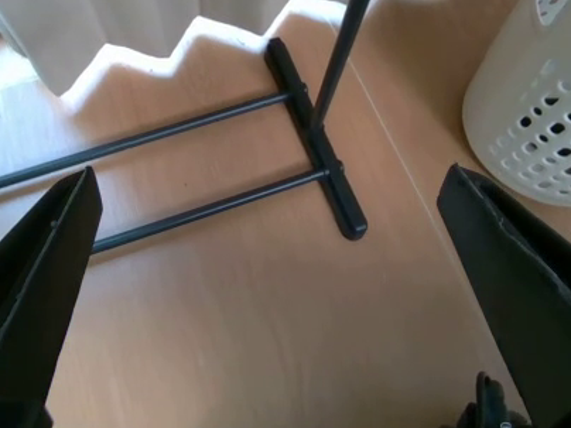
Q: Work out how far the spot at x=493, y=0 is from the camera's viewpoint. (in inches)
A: 39.7
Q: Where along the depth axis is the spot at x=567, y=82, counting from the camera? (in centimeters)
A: 59.8
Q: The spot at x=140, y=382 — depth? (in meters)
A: 0.674
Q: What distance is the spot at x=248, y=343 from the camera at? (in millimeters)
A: 711
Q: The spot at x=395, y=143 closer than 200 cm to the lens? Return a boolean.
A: True
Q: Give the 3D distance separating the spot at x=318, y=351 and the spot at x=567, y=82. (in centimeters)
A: 49.1
